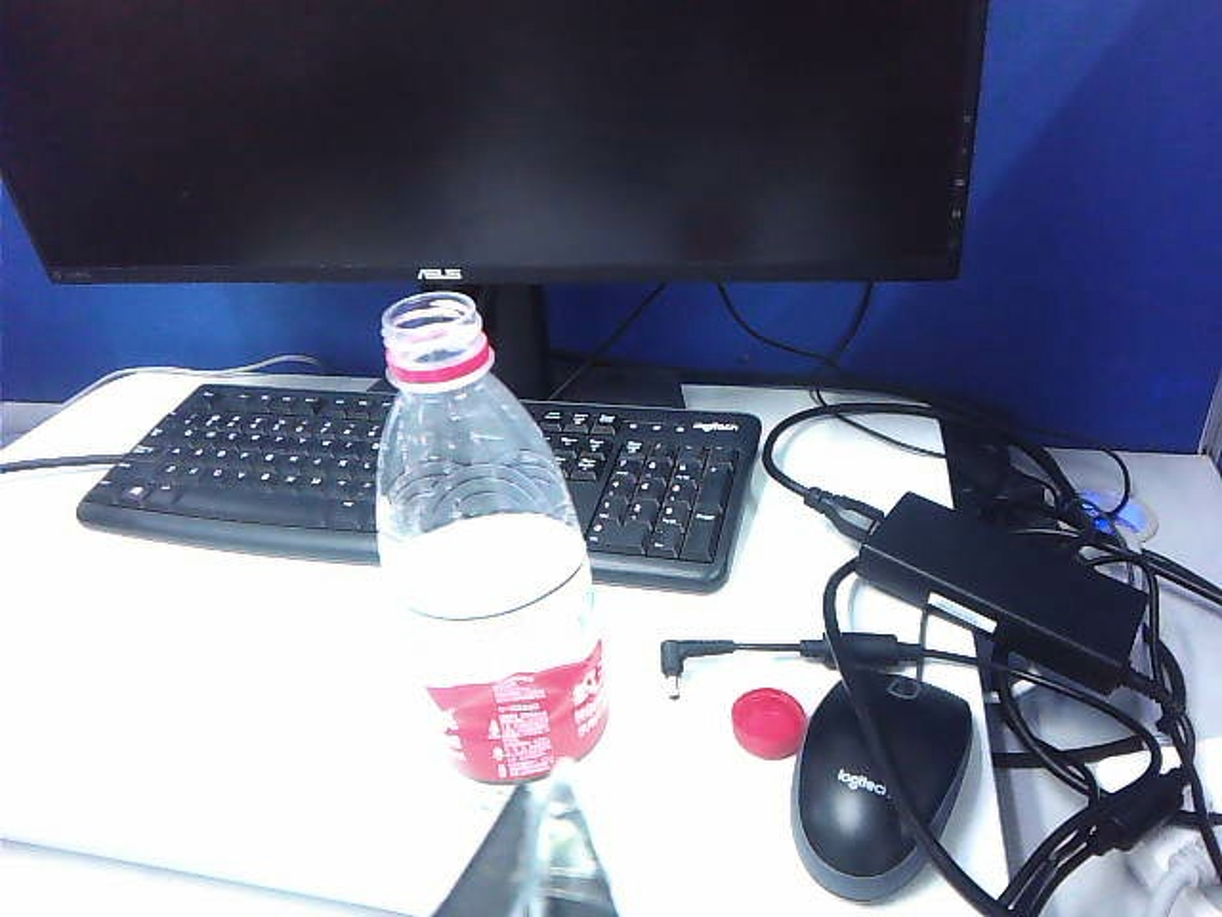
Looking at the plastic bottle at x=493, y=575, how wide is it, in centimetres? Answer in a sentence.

The real width of the plastic bottle at x=493, y=575 is roughly 6.8 cm.

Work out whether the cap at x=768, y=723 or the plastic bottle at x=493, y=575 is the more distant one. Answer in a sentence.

Comparing how far the cap at x=768, y=723 and the plastic bottle at x=493, y=575 are from the camera, the farther is the cap.

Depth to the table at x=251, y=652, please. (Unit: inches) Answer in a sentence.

In camera coordinates, the table at x=251, y=652 has a depth of 18.8 in.

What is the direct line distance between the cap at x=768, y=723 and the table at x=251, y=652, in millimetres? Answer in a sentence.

The actual distance between the cap at x=768, y=723 and the table at x=251, y=652 is close to 282 mm.

